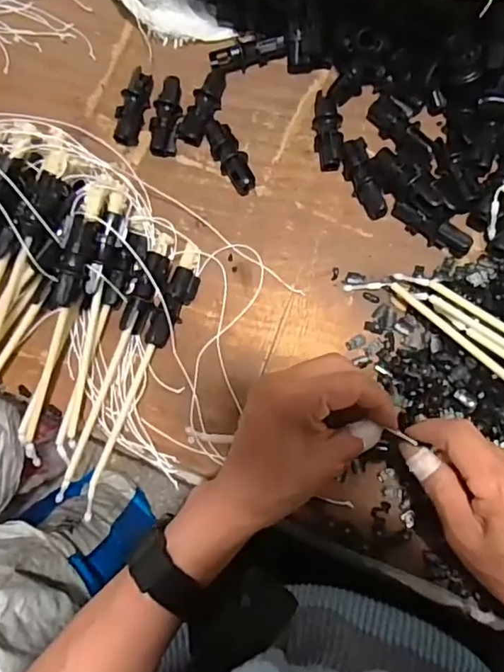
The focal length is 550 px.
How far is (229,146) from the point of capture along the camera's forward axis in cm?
45.7

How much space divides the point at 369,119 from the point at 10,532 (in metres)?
0.703

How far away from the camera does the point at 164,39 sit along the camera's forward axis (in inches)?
19.24

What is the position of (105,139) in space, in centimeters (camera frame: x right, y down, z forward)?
(-13.0, -17.5, 48.5)

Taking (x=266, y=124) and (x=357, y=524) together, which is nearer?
(x=357, y=524)

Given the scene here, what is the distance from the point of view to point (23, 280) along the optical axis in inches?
16.99

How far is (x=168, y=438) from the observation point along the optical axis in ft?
1.416

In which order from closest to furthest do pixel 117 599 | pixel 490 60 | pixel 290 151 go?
pixel 117 599, pixel 490 60, pixel 290 151

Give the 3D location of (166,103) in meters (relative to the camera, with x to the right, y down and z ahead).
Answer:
(-0.073, -0.201, 0.467)

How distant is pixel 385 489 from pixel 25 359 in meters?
0.307

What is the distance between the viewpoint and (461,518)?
30.8 cm

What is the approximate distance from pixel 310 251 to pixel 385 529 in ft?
0.725

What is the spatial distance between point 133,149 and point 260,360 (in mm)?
221

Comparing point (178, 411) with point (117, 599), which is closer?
point (117, 599)

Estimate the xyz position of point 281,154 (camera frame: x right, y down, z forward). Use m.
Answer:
(0.025, -0.158, 0.468)

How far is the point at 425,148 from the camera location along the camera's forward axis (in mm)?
438

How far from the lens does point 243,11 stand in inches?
18.72

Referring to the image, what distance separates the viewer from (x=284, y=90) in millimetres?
479

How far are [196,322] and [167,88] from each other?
20.6 cm

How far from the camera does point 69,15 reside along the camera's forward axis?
0.505m

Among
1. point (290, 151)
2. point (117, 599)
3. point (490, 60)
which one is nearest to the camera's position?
point (117, 599)

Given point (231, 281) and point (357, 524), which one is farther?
point (231, 281)

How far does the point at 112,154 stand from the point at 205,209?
0.320 ft
